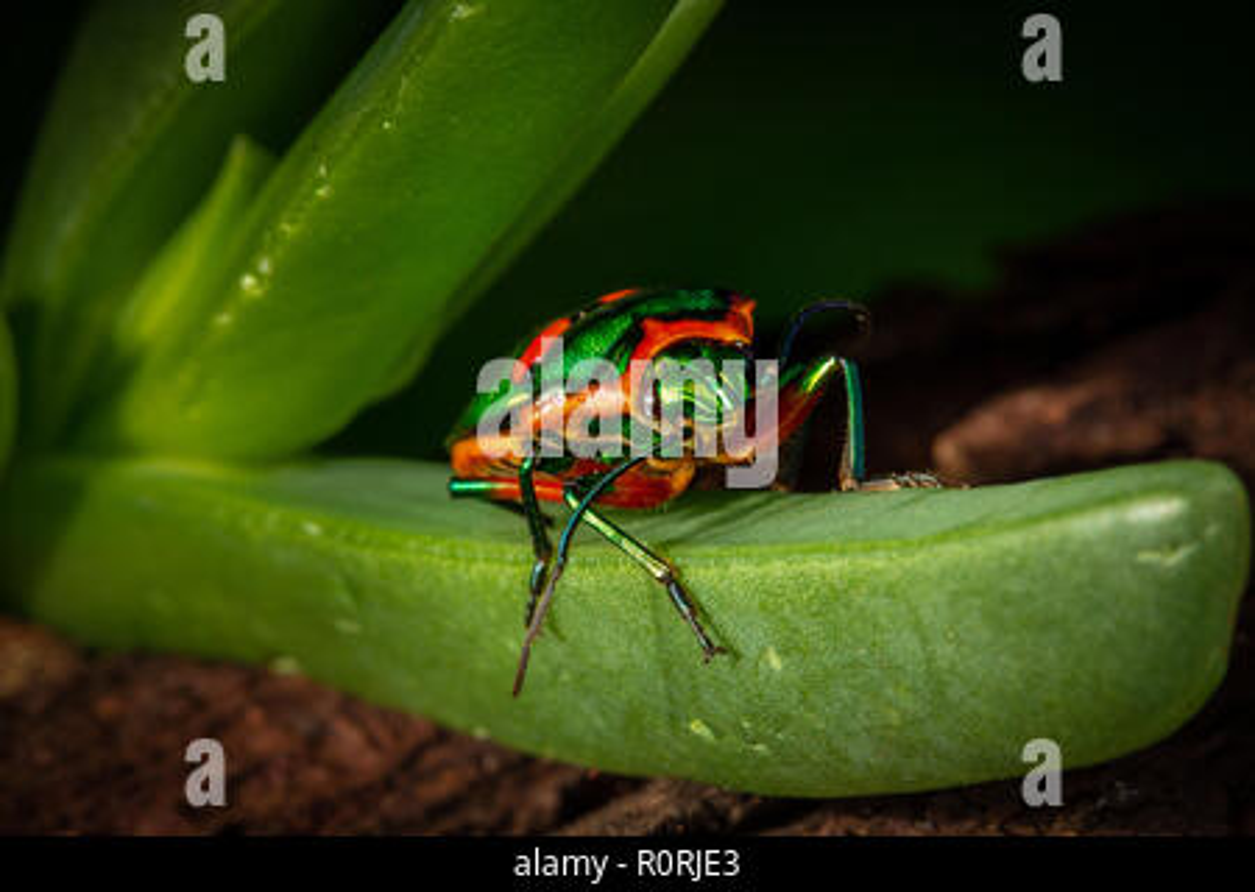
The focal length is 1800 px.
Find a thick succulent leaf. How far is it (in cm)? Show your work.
Location: (182, 266)
Opposite edges: (90, 400), (263, 149)
Size in pixels = sqrt((263 - 90)^2 + (400 - 149)^2) = 305 px
Real size: about 1.2 cm
Depth = focal length * real size / size in pixels = 1800 * 1.2 / 305 = 7.1 cm
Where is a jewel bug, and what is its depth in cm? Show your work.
Location: (653, 472)
Opposite edges: (453, 494), (865, 321)
Size in pixels = sqrt((865 - 453)^2 + (494 - 321)^2) = 447 px
Real size: about 1.5 cm
Depth = focal length * real size / size in pixels = 1800 * 1.5 / 447 = 6.0 cm
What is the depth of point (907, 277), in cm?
8.5
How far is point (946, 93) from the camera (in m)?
0.083
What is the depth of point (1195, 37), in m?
0.083
